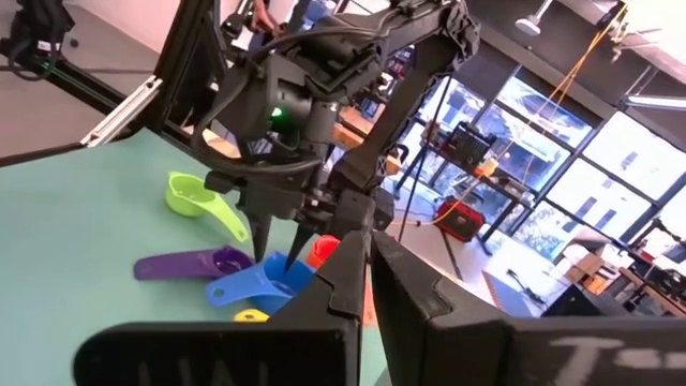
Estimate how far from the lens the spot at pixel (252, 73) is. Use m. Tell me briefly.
Approximately 0.28 m.
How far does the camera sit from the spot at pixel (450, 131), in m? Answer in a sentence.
It's roughly 3.58 m from the lens.
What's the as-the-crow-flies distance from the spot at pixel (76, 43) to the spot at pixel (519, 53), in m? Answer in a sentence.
It's about 4.05 m.
